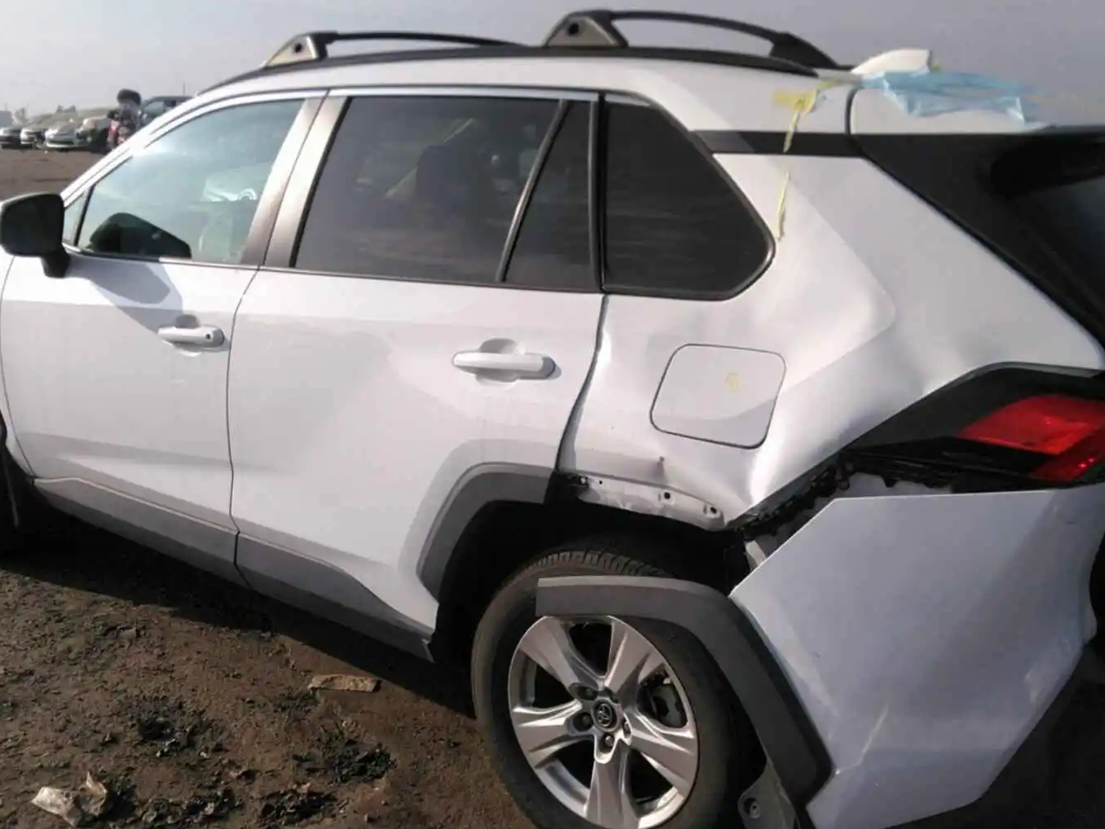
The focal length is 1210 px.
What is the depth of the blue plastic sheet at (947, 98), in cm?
260.5
